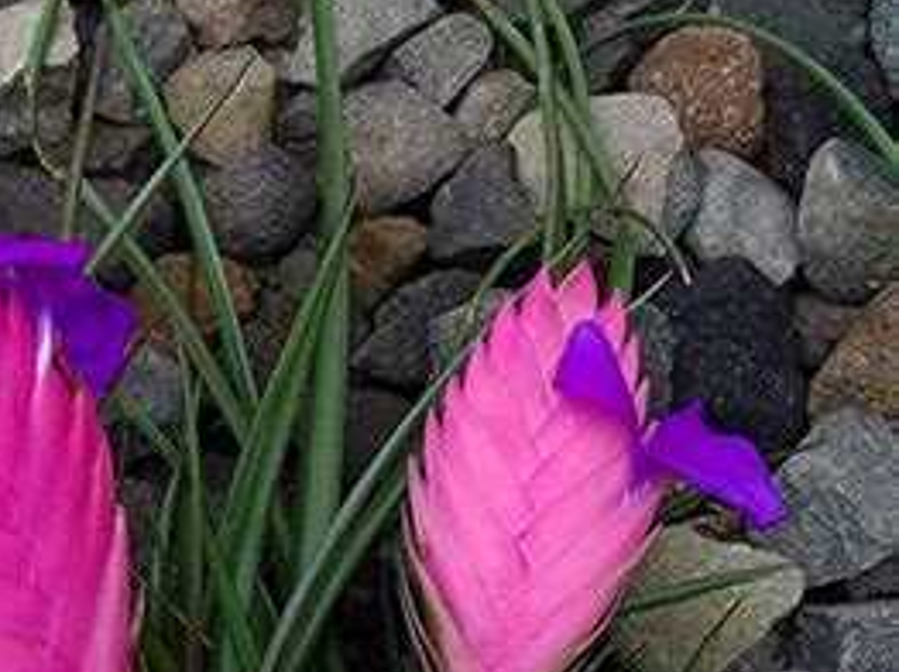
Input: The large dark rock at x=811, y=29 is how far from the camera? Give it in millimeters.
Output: 785 mm
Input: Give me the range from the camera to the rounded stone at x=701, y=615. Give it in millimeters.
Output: 710 mm
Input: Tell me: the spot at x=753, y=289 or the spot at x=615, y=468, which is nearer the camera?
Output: The spot at x=615, y=468
